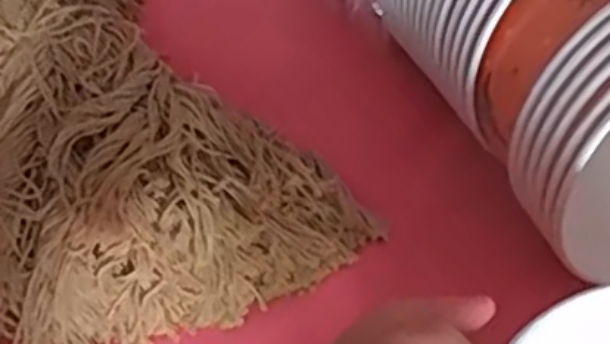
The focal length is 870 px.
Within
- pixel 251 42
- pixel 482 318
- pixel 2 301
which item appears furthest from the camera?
pixel 251 42

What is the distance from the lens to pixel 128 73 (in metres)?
0.507

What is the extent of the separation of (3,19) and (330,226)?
253 mm

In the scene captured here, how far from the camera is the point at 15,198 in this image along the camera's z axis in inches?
18.84

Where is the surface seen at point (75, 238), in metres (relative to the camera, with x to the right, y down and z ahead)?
(-0.122, 0.035, 0.459)

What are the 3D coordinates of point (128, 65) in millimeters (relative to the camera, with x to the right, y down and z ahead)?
(-105, -63, 513)

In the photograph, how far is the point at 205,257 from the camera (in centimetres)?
46.1

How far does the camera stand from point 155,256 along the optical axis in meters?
0.456

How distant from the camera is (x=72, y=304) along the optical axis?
445 mm

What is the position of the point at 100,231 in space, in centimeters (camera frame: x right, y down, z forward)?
(-10.7, 3.1, 45.3)

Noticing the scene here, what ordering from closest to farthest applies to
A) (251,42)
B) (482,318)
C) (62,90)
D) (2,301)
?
1. (482,318)
2. (2,301)
3. (62,90)
4. (251,42)

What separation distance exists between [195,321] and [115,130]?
115 millimetres

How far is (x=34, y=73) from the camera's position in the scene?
0.523 metres

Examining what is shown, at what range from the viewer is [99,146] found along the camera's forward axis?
1.563ft

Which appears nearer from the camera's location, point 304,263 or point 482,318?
point 482,318

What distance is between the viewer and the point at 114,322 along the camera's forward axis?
449 millimetres

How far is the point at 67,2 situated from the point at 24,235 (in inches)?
7.00

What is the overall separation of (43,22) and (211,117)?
0.131 metres

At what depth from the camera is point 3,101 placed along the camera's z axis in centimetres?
51.6

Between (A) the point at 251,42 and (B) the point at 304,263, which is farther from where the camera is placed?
(A) the point at 251,42

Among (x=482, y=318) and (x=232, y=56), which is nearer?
(x=482, y=318)

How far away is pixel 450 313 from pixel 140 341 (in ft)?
0.684

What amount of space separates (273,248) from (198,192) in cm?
5.1
